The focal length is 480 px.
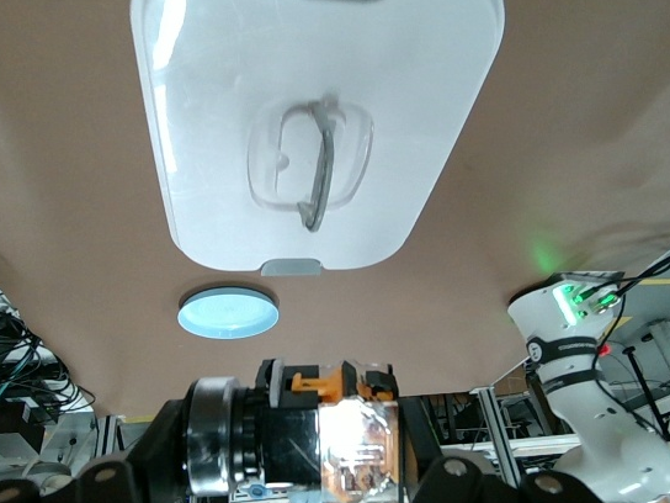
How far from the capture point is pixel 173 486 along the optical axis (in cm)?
13.7

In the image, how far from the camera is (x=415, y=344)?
1.180 m

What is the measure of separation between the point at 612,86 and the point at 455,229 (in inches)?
11.73

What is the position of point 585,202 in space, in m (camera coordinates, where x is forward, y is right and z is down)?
(0.760, 0.398, -0.077)

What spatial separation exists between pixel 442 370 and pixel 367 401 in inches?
51.38

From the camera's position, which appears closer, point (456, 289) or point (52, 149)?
point (52, 149)

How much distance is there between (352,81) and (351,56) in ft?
0.067

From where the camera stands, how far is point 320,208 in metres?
0.397

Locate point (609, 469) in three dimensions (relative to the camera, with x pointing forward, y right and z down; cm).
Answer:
(77.7, 44.1, 35.1)

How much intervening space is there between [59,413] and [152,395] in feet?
0.741

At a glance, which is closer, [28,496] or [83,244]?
[28,496]

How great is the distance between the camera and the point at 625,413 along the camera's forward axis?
2.700ft

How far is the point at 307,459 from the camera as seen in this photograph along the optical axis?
138 millimetres

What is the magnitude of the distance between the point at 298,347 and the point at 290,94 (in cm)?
84.7

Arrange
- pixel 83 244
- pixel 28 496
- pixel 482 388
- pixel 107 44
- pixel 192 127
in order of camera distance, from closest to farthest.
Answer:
1. pixel 28 496
2. pixel 192 127
3. pixel 107 44
4. pixel 83 244
5. pixel 482 388

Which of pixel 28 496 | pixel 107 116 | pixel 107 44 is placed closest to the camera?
pixel 28 496

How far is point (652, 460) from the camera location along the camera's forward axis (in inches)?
29.44

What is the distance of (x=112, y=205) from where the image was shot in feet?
2.039

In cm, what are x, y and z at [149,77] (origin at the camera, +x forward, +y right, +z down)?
(29.5, -11.7, -11.0)

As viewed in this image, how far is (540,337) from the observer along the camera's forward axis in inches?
37.45

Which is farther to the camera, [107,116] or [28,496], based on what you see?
[107,116]

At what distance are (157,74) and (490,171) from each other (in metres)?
0.496

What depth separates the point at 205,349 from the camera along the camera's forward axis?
104.9cm
